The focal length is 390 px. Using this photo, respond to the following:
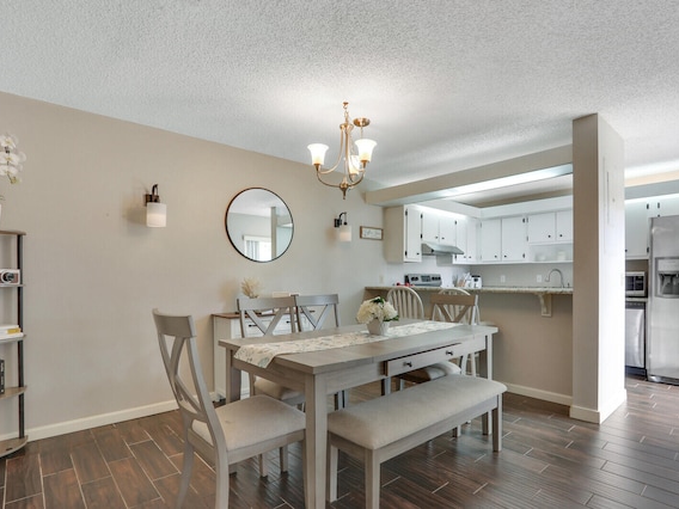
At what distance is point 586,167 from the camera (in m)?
3.07

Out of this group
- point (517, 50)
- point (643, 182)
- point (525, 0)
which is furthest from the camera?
point (643, 182)

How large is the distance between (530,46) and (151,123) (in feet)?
9.43

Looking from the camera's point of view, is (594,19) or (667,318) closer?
(594,19)

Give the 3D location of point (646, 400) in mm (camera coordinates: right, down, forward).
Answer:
(2823, 1349, 3542)

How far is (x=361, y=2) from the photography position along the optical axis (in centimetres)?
180

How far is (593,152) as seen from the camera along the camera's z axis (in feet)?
9.94

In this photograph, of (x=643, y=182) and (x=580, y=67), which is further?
(x=643, y=182)

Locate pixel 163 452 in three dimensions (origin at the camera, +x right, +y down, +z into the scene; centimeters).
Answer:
(-116, 130, 253)

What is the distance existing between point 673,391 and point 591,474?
2.54 m

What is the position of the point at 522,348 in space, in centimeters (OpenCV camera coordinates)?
(176, 90, 369)

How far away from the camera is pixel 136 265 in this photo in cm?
323

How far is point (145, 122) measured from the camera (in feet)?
10.6

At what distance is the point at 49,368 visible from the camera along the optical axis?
111 inches

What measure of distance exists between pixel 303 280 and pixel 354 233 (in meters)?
1.00

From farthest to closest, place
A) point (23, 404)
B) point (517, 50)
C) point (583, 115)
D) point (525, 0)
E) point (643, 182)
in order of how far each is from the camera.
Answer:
1. point (643, 182)
2. point (583, 115)
3. point (23, 404)
4. point (517, 50)
5. point (525, 0)

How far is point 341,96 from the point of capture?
2.72 m

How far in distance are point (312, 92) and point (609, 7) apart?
1692 mm

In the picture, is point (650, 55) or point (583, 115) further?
point (583, 115)

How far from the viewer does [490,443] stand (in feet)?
8.58

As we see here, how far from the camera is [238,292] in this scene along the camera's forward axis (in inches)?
151

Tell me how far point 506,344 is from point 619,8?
2887mm

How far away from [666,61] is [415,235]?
3.27m
